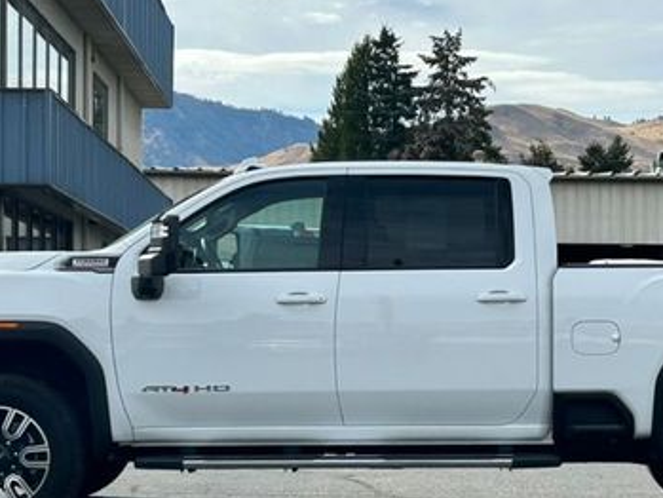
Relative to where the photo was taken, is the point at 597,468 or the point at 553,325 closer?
the point at 553,325

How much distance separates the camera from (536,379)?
773 cm

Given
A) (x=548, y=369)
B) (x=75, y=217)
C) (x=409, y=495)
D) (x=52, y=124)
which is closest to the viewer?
(x=548, y=369)

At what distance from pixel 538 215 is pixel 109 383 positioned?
8.33 ft

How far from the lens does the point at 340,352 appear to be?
7.78 metres

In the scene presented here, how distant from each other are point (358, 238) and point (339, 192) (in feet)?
0.99

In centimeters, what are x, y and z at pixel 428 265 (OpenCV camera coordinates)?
(53, 9, 796)

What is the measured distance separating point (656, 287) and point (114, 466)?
3.58 m

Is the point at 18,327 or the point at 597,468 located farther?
the point at 597,468

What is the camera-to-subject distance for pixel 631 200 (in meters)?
38.5

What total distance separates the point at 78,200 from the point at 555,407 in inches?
676

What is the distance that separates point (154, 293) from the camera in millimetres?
7879

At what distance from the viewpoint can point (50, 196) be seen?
2341 cm

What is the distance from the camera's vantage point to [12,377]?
8058 millimetres

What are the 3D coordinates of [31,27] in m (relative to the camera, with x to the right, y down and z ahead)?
(-4.74, -3.49, 23.45)

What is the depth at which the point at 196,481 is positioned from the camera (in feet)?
34.3

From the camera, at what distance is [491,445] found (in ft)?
25.6

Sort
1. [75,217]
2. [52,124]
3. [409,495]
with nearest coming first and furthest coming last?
[409,495], [52,124], [75,217]

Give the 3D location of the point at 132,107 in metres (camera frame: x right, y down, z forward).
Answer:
(-5.21, -3.69, 38.52)

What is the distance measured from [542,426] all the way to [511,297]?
72 cm

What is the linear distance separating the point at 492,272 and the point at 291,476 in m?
3.58

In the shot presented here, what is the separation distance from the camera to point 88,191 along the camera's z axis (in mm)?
24889

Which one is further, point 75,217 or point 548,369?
point 75,217
